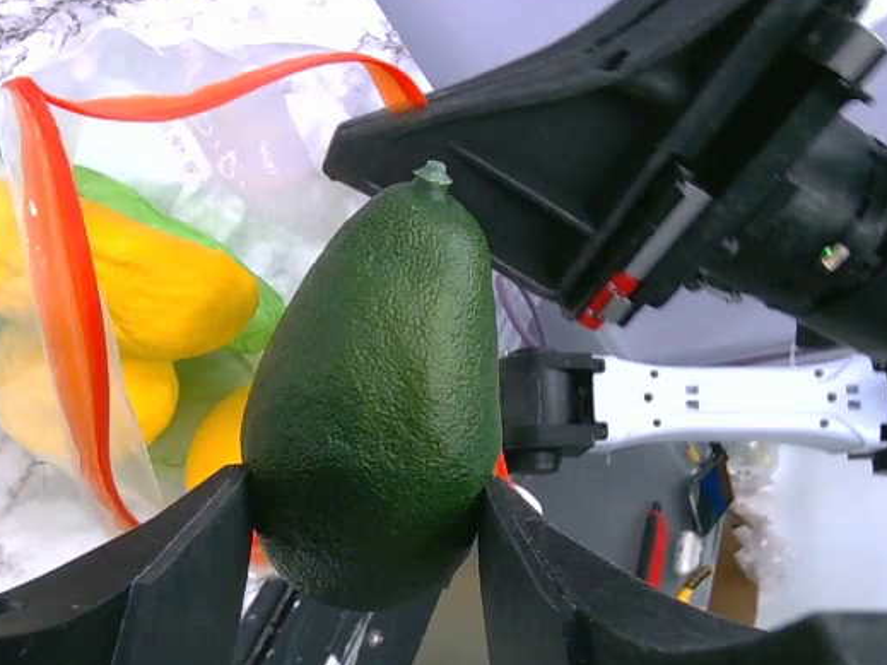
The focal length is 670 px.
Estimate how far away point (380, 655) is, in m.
0.498
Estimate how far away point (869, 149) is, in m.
0.186
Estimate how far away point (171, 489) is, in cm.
30.6
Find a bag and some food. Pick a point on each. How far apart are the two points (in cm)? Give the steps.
Bag: pixel (98, 361), depth ≈ 15.1 cm
Food: pixel (371, 441), depth ≈ 12.4 cm
Gap across the image ≈ 6.5 cm
Depth gap = 15.1 - 12.4 = 2.7 cm
Distance = √(gap across the image² + depth gap²) = √(6.5² + 2.7²) = 7.0 cm
